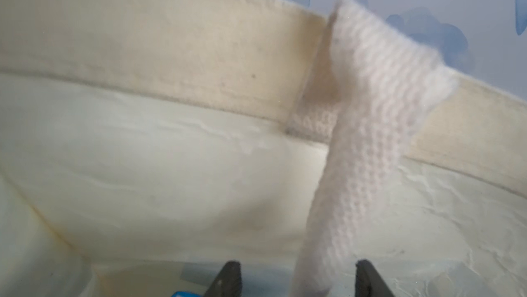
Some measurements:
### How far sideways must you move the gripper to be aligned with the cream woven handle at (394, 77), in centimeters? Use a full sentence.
In the left-right direction, the cream woven handle at (394, 77) is displaced from the claw by 1.9 cm right.

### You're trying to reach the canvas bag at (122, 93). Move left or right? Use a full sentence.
To bring the tool in line with the canvas bag at (122, 93), nudge it left.

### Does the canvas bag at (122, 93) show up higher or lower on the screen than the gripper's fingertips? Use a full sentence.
The canvas bag at (122, 93) is higher in the frame.

